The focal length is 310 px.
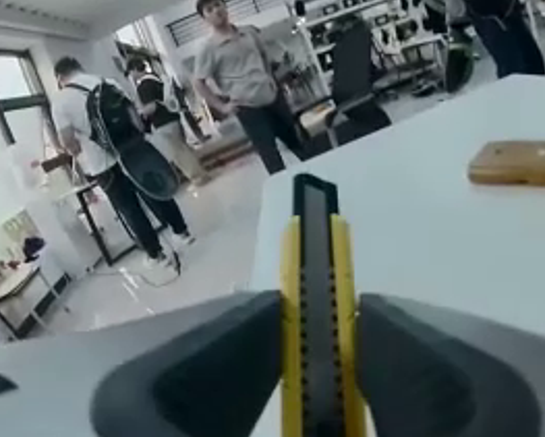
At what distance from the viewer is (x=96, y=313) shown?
2130 millimetres

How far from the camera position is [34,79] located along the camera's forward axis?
10.875 ft

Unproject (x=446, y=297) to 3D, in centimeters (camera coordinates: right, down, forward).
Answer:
(12.3, 6.2, 21.0)

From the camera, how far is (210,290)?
5.974ft

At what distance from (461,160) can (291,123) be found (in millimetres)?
1739

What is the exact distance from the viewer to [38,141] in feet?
10.95

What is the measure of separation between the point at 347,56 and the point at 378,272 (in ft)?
5.83

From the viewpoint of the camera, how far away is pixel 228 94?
1896mm

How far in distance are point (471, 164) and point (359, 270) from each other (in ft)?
0.55

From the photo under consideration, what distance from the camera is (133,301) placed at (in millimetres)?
2081

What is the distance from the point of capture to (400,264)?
26.4 centimetres

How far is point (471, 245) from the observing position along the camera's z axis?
233mm

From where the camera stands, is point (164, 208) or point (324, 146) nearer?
point (324, 146)

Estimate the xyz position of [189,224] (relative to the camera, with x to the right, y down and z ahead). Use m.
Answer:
(-0.755, 0.068, 2.921)

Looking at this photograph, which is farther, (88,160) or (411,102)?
(411,102)

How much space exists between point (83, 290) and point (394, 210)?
2867mm

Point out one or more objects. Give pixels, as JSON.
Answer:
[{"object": "knife", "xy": [318, 369]}]
